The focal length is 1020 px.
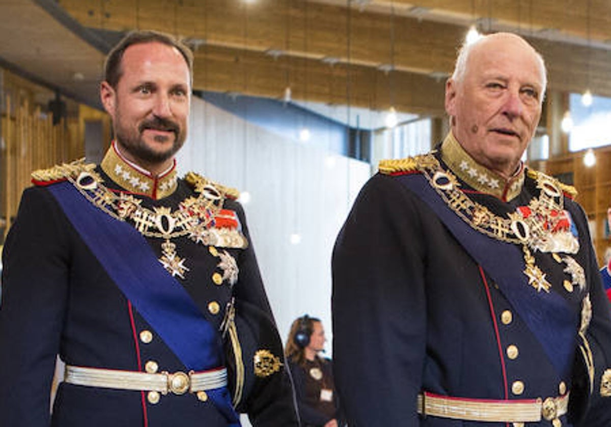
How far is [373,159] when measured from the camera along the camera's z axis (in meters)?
6.81

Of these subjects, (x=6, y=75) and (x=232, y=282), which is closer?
(x=232, y=282)

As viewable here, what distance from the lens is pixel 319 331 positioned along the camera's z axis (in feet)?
21.9

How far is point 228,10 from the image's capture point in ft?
27.7

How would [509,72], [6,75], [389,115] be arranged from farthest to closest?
[6,75], [389,115], [509,72]

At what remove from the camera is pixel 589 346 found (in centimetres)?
214

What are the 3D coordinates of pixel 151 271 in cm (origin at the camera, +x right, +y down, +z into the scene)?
(-33, 12, 219)

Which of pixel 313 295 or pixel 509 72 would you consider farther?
pixel 313 295

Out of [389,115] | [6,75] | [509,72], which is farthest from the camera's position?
[6,75]

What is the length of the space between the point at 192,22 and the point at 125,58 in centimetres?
619

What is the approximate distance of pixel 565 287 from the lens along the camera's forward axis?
214 centimetres

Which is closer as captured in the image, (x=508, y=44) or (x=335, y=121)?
(x=508, y=44)

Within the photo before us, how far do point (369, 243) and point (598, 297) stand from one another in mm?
585

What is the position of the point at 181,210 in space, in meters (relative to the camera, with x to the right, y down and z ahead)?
(-0.29, -0.01, 2.36)

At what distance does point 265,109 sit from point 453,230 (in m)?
6.39

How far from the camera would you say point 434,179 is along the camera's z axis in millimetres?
2172

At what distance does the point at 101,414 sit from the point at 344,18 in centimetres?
637

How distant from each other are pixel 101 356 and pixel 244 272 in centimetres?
42

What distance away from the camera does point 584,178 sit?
17.8 feet

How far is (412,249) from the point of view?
2.01 meters

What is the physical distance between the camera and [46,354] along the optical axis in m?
2.09

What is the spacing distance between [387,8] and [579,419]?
6096 mm

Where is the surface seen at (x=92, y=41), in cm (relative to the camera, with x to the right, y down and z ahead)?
(-170, -137, 810)
